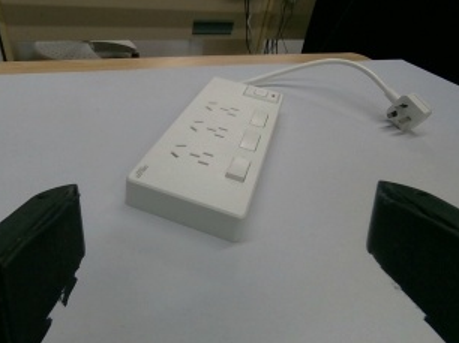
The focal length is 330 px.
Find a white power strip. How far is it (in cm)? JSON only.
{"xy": [210, 152], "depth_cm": 26.1}
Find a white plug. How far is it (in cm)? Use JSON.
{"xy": [408, 111], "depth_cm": 37.3}
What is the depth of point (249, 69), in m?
0.48
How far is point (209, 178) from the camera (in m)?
0.23
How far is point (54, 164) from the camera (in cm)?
26.4
